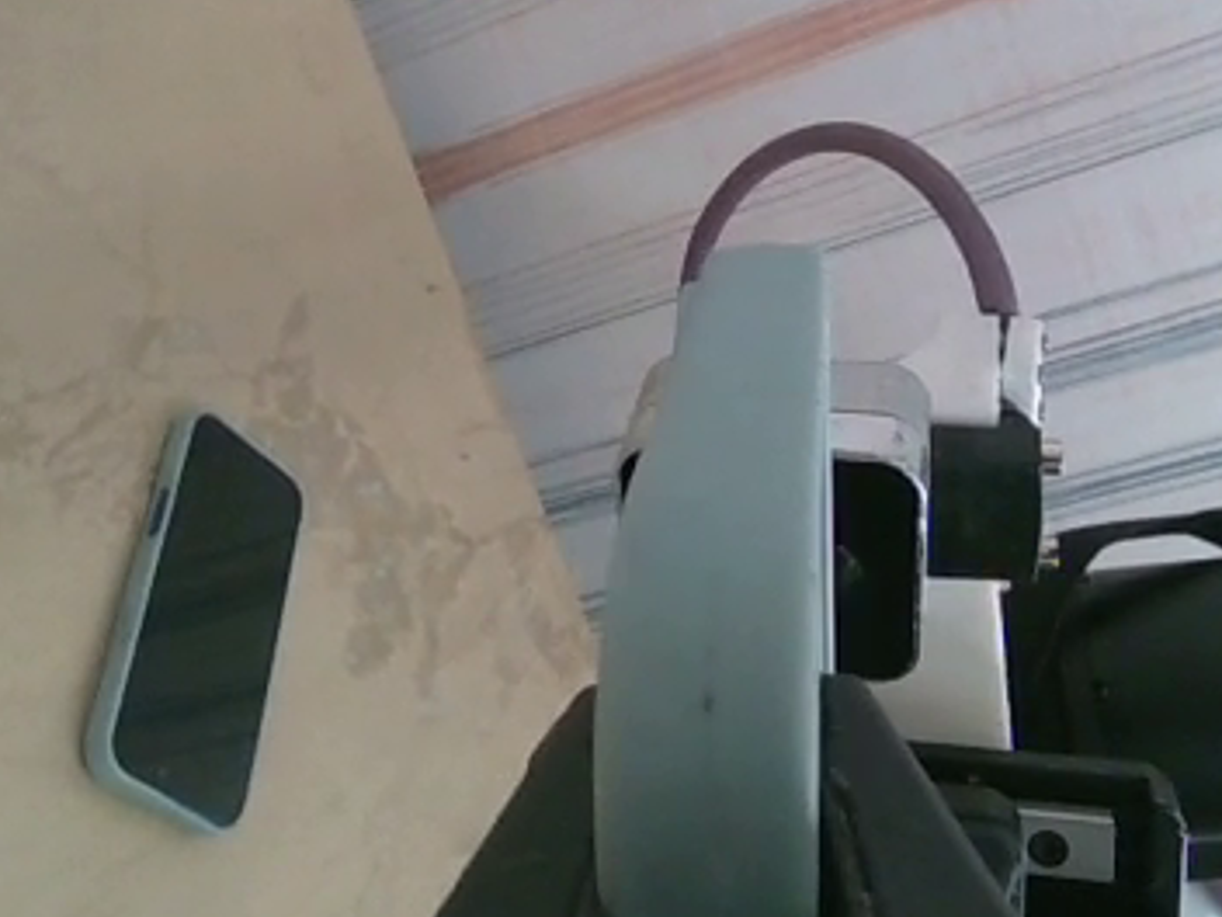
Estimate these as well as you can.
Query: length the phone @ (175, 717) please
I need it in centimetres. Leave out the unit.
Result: 14.6
